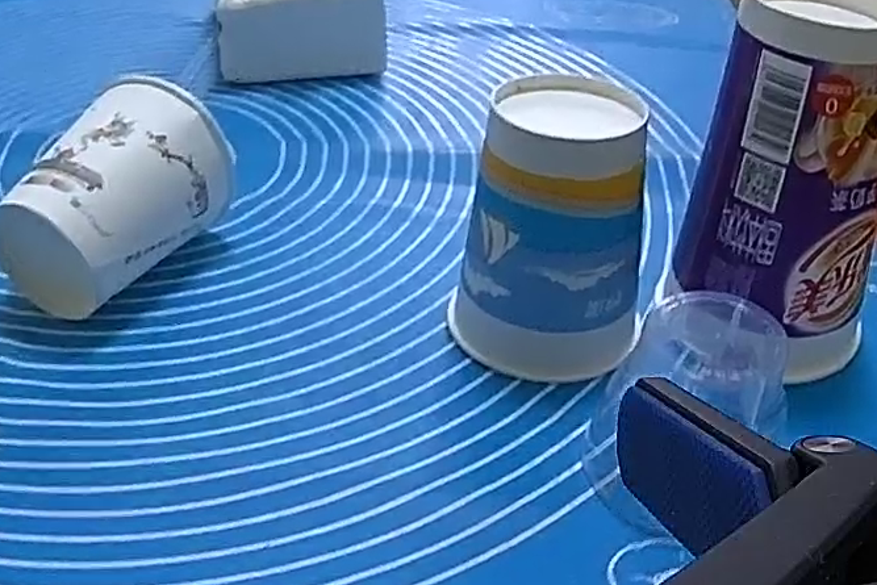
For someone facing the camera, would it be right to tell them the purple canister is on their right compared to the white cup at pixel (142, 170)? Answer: No
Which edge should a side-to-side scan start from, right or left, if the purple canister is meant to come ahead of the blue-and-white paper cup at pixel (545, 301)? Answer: Right
